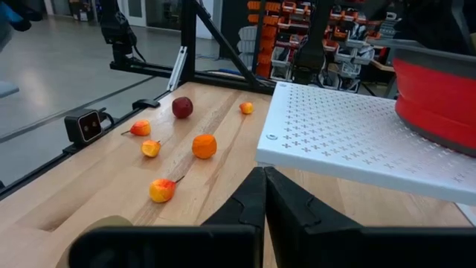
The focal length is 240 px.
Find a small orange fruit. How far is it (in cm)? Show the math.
Pixel: (204, 146)
Edge pixels: (192, 147), (216, 147)
Size in the image = 216 − 192 = 24 px
Actual size ≈ 4.0 cm
Distance = focal length × actual size / size in the image = 240 × 4.0 / 24 = 40.0 cm
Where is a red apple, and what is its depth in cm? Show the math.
Pixel: (182, 105)
Edge pixels: (172, 107), (193, 107)
Size in the image = 193 − 172 = 21 px
Actual size ≈ 4.5 cm
Distance = focal length × actual size / size in the image = 240 × 4.5 / 21 = 51.4 cm
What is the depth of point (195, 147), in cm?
39.6
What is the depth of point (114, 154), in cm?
39.3
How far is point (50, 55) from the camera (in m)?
3.910
